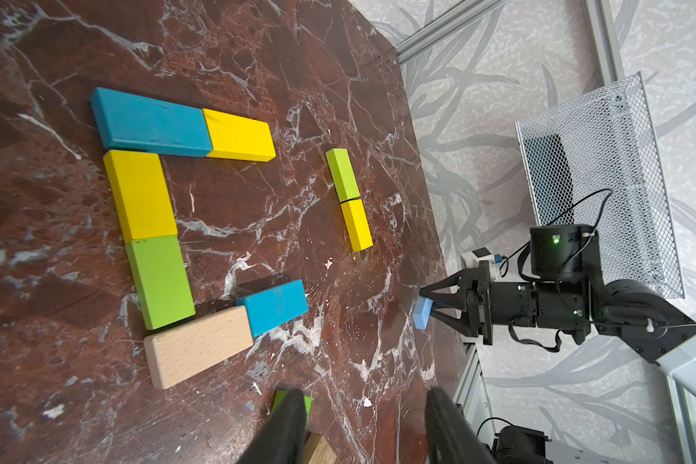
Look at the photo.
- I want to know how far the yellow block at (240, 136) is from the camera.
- 22.9 cm
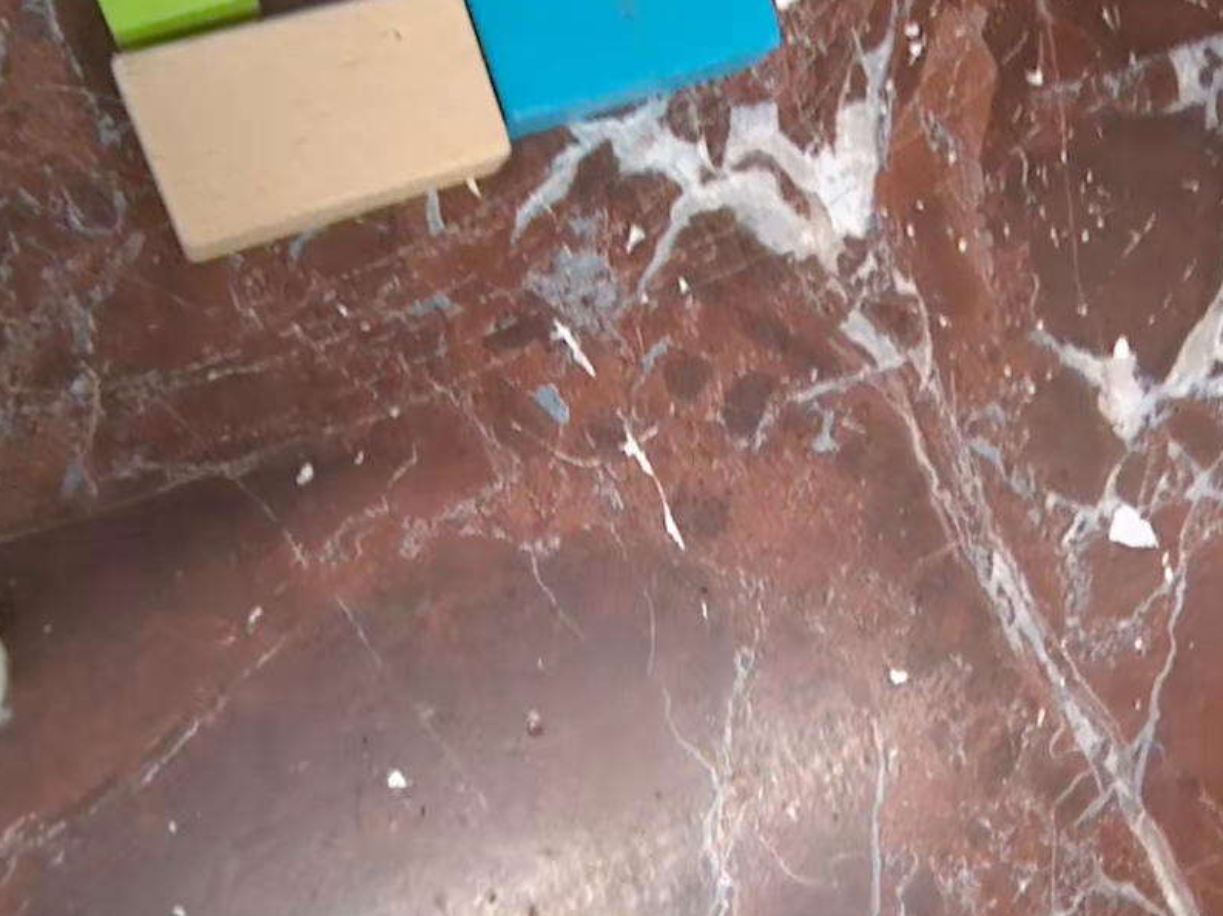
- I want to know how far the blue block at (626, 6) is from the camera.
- 19.5 cm
